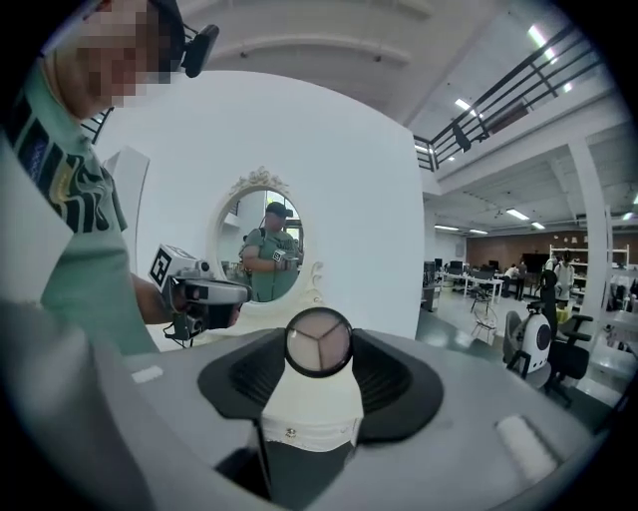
Of the round compact at (319, 341) and pixel (398, 250), which lies nearer to the camera?
1. pixel (398, 250)
2. the round compact at (319, 341)
2
Does pixel (237, 197) fall at a range of less than 100 cm from the camera?
1. No
2. Yes
2
Depth of pixel (278, 287) from the viewer?
1. 70 cm
2. 48 cm
1
I need to know: is pixel (263, 265) over 100 cm from the camera?
1. No
2. Yes
1
Depth of pixel (385, 220) from the viewer?
1. 256 cm
2. 110 cm
3. 72 cm
4. 167 cm
3
